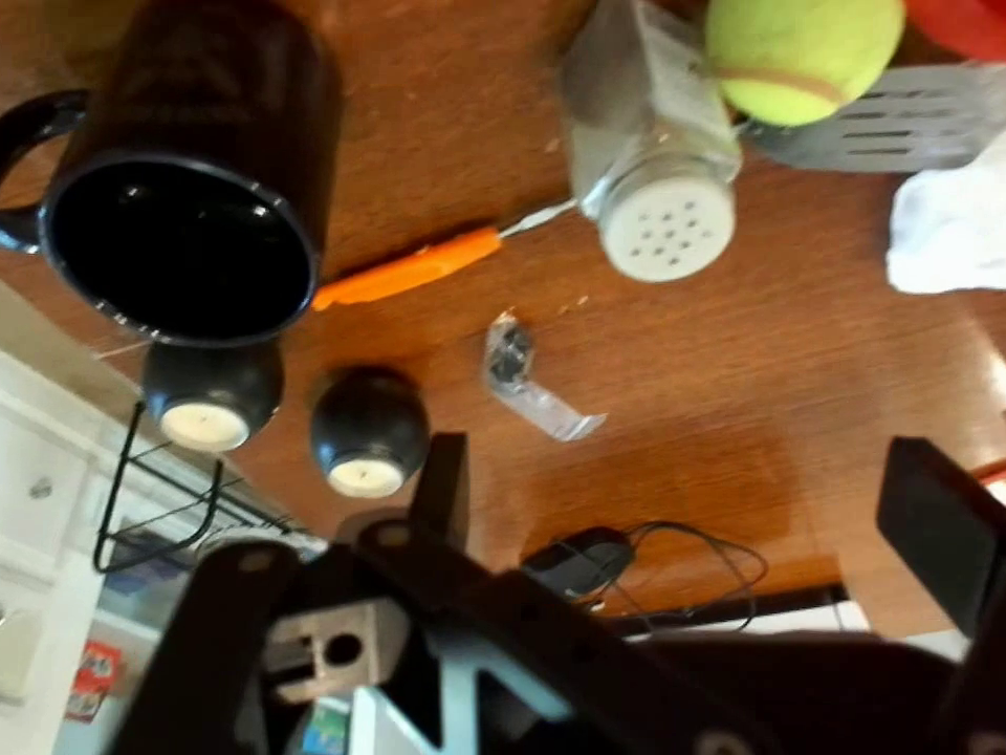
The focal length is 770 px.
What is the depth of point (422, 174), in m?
0.337
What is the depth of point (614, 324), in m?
0.426
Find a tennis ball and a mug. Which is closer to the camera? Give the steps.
Tennis ball: at (797, 50), depth ≈ 23.9 cm
Mug: at (173, 223), depth ≈ 26.9 cm
Comparison: 23.9 < 26.9
Closer to the camera: tennis ball
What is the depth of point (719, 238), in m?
0.238
